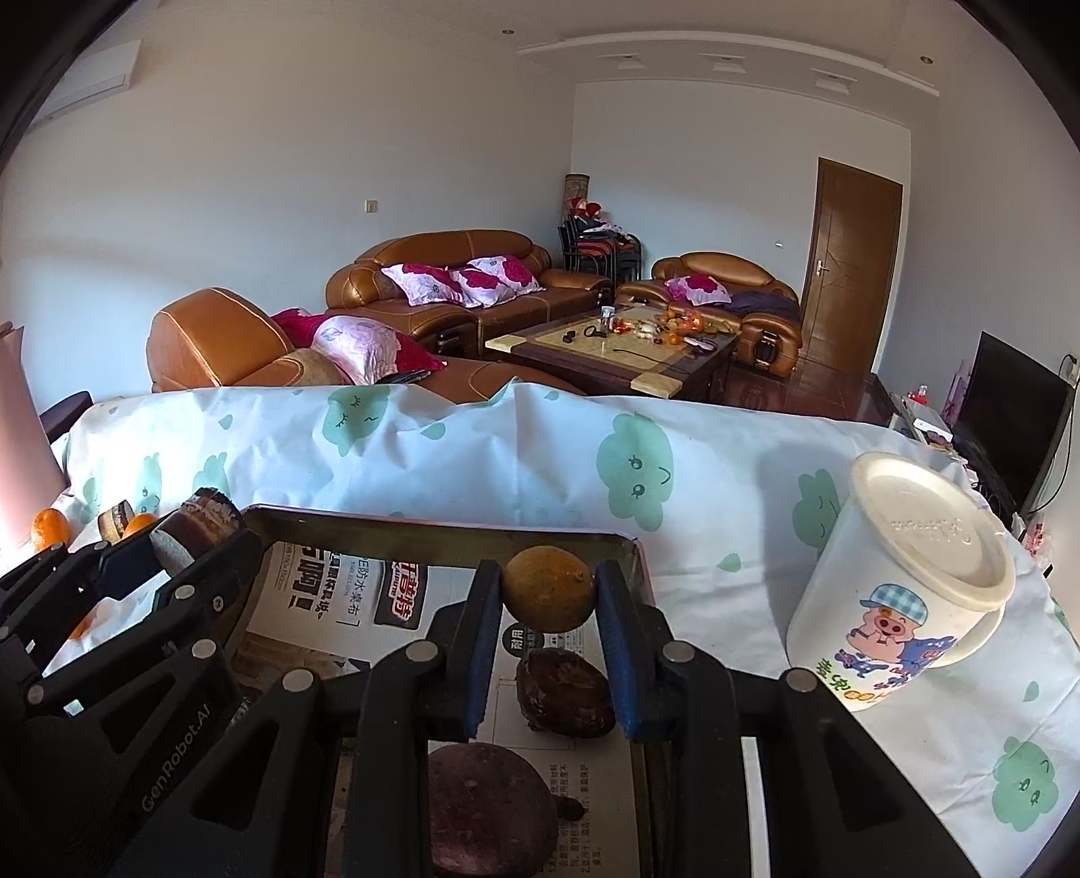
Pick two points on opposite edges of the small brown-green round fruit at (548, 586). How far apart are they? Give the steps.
Physical size ≈ 2.5 cm
Edges: (548, 546), (548, 633)
Size in pixels = 633 − 546 = 87 px
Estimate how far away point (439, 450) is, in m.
0.22
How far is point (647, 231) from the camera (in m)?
3.68
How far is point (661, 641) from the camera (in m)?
0.08
